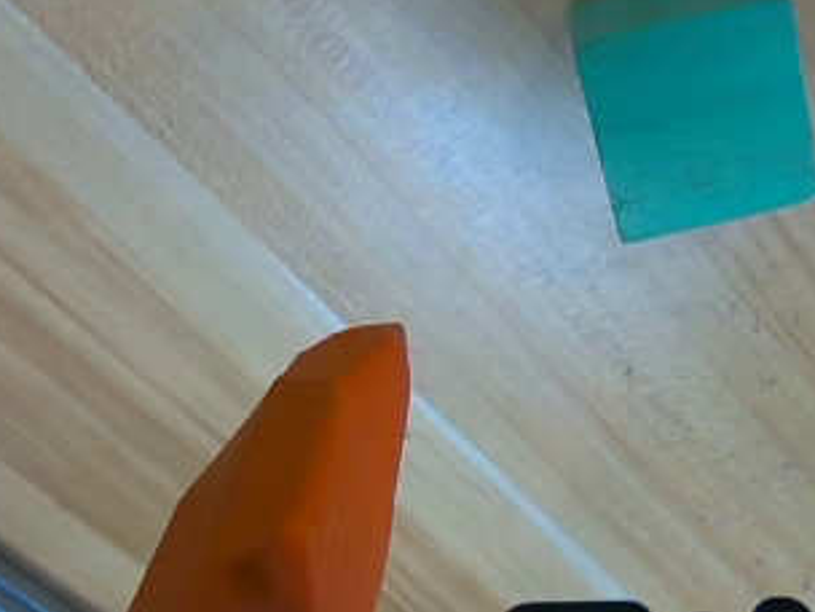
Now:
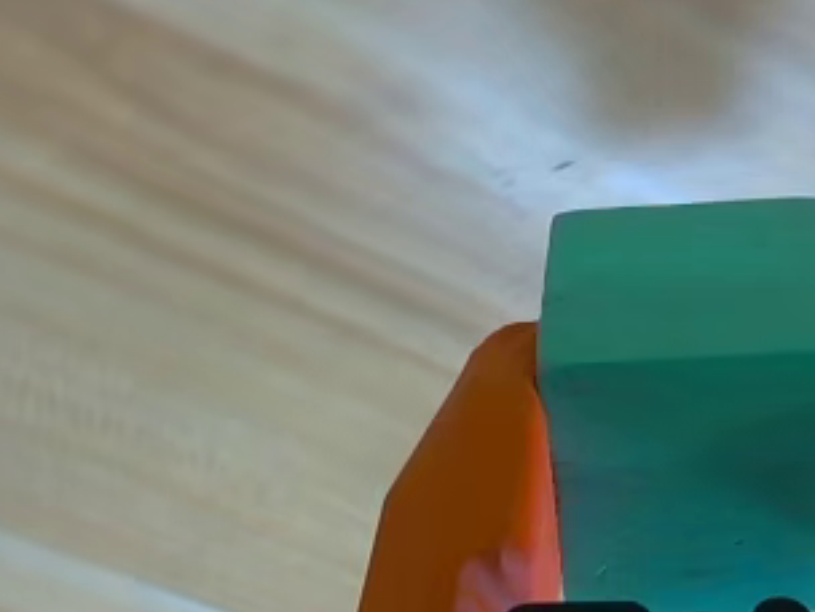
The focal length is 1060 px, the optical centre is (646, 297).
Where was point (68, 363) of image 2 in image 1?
out of view
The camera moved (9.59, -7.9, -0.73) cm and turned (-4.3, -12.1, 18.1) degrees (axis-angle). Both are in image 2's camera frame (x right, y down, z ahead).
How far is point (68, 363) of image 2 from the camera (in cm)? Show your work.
Same point in image 1: out of view, so can't triangulate
Depth by eye ≈ 23.2 cm
